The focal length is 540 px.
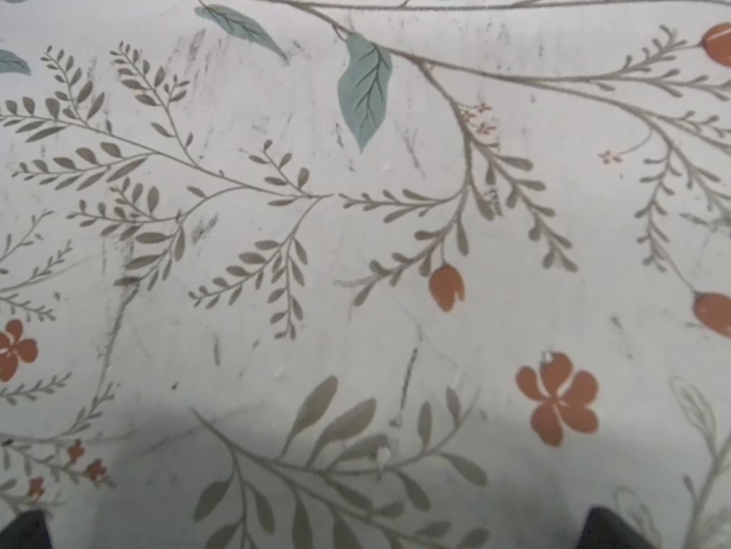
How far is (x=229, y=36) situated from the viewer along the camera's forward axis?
0.163 metres

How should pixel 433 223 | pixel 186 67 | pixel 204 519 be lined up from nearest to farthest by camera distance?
pixel 204 519
pixel 433 223
pixel 186 67

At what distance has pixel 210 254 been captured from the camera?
5.28 inches

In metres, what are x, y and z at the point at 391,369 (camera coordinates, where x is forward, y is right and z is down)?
(0.121, 0.005, 0.019)

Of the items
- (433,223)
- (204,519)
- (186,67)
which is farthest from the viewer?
(186,67)

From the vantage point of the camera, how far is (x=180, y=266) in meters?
0.133

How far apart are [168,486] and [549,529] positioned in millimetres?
76

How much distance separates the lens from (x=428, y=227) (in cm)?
13.4

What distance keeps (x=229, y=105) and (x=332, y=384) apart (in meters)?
0.083

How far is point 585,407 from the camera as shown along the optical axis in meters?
0.117

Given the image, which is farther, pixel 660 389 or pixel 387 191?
pixel 387 191

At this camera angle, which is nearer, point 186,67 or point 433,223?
point 433,223

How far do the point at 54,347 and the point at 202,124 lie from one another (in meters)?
0.069

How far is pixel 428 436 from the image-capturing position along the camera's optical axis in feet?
0.379

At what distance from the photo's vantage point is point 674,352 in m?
0.120

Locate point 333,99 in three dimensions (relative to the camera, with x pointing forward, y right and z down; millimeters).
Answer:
(151, -10, -48)

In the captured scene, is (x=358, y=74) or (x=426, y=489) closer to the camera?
(x=426, y=489)

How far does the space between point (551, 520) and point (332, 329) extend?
5.5 centimetres

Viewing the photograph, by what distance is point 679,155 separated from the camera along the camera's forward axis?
5.46 inches

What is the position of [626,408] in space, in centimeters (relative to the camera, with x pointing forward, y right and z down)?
(11.7, 5.2, 2.5)

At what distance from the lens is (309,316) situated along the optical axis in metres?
0.127

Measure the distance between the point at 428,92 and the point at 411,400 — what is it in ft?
0.264

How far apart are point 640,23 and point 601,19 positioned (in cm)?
1.0
